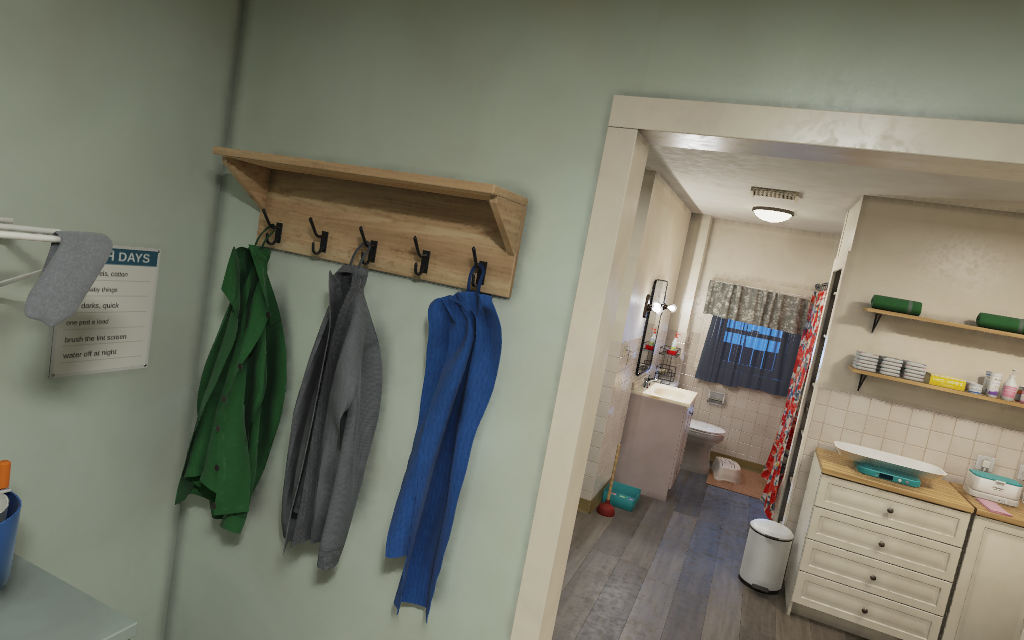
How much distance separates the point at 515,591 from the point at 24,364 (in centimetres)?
127.7

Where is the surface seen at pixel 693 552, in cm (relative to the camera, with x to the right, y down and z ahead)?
(120.0, 153.8, 407.6)

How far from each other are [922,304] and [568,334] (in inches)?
123.94

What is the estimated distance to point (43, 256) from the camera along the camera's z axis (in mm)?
1427

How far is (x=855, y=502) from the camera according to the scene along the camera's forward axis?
331.6 cm

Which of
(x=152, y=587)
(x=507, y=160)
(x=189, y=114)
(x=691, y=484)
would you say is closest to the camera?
(x=507, y=160)

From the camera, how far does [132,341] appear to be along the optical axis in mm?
1669

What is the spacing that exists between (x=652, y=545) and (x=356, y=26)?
11.774ft

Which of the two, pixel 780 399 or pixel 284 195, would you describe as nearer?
pixel 284 195

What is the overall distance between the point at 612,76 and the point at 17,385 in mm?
1541

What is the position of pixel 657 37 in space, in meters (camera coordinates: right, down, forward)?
(0.316, -0.613, 1.337)

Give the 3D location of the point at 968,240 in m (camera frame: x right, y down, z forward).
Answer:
(2.597, -0.452, 3.506)

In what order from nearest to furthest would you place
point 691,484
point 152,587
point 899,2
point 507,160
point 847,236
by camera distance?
1. point 899,2
2. point 507,160
3. point 152,587
4. point 847,236
5. point 691,484

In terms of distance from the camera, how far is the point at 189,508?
192.2cm

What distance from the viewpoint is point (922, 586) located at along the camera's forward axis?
321.3cm

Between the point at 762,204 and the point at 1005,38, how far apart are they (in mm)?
3862

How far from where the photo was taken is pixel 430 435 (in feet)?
4.828

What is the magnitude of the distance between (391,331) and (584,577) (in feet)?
8.087

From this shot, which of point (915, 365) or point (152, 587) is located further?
point (915, 365)

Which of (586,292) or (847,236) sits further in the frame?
(847,236)

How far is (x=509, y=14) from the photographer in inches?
57.70

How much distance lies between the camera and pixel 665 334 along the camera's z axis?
20.308ft

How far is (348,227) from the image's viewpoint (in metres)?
1.639
